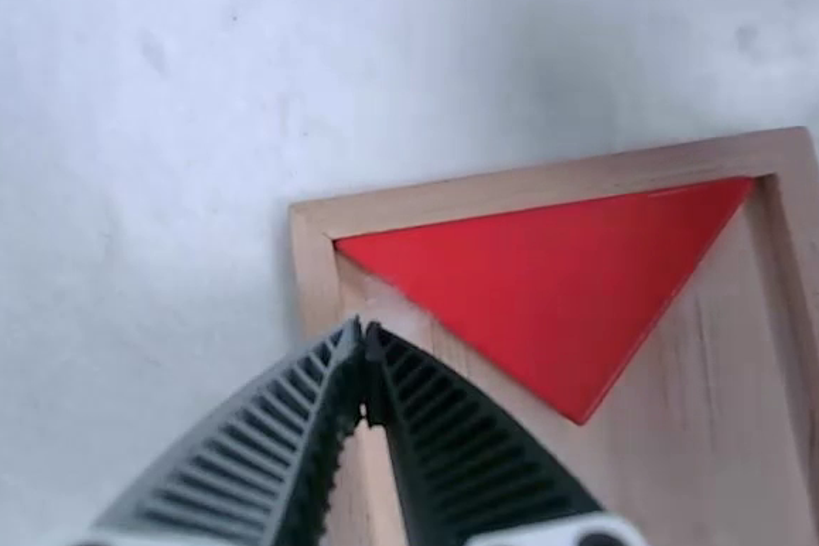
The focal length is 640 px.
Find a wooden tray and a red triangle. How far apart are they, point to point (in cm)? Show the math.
Wooden tray: at (717, 443), depth ≈ 14.6 cm
Red triangle: at (558, 290), depth ≈ 14.6 cm
Gap across the image ≈ 5.0 cm
Depth gap = 14.6 - 14.6 = 0.0 cm
Total distance = √(gap across the image² + depth gap²) = √(5.0² + 0.0²) = 5.0 cm
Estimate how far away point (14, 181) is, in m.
0.160
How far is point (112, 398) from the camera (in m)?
0.153
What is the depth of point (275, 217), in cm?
15.7
